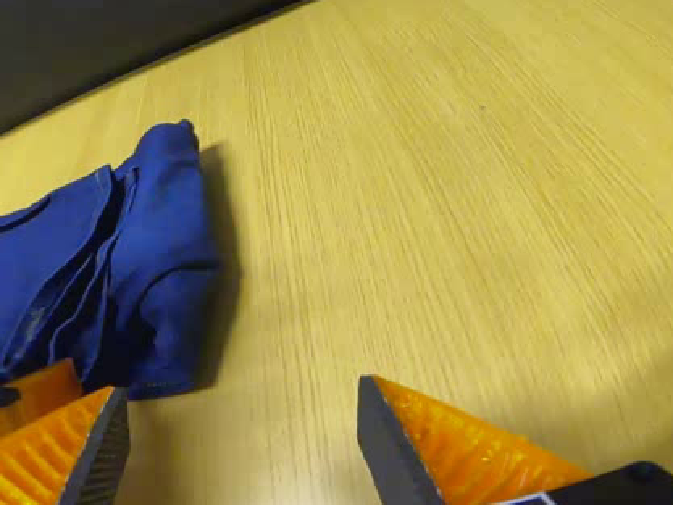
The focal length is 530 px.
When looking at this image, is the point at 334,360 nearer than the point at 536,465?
No

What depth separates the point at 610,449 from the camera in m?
0.220

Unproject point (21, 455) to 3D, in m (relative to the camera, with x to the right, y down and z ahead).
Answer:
(-0.071, 0.060, 0.101)

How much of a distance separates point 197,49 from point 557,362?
0.621 m

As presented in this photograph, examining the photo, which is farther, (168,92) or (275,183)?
(168,92)

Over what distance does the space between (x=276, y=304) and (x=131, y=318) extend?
0.312 ft

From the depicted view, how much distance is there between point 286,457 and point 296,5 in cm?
61.9

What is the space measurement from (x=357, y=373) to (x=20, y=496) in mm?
223

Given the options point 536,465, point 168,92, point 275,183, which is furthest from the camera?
point 168,92

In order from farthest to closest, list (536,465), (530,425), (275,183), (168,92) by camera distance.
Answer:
(168,92) > (275,183) > (530,425) > (536,465)

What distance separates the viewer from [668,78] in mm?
345

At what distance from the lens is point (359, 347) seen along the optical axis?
0.304 meters

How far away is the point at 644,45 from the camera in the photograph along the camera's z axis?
1.227 feet

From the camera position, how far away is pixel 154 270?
1.038ft

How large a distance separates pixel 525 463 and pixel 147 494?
254 millimetres

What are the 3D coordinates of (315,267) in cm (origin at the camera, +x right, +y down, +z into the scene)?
(-1.4, 1.1, 35.3)

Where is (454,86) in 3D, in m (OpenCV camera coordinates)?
(0.107, -0.158, 0.423)

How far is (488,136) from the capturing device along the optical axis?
1.231ft

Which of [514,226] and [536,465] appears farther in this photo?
[514,226]

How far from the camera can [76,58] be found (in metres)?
0.618

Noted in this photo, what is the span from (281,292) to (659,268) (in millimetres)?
245

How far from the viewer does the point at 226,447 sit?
284 millimetres

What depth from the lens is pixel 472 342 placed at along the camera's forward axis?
28.4cm
